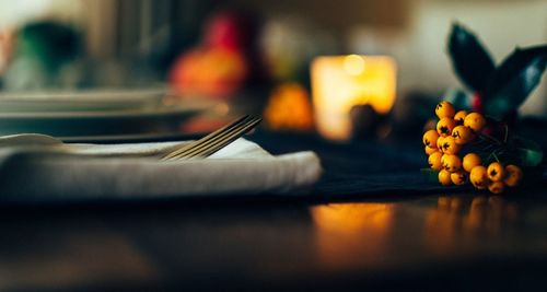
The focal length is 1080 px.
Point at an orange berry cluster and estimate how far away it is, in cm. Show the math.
Pixel: (469, 163)
Endpoints: (435, 107), (502, 191)
Span in the image = √((502 − 435)² + (191 − 107)²) = 107 px
Physical span ≈ 6.6 cm
Distance from the camera = focal length × physical span ÷ span in the image = 1080 × 6.6 ÷ 107 = 66.6 cm
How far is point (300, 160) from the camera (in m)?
0.60
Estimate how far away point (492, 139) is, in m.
0.67
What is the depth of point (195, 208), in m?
0.60
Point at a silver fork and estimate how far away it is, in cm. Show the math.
Pixel: (213, 140)
Endpoints: (162, 160), (260, 118)
Span in the image = √((260 − 162)² + (160 − 118)²) = 107 px
Physical span ≈ 6.3 cm
Distance from the camera = focal length × physical span ÷ span in the image = 1080 × 6.3 ÷ 107 = 63.6 cm
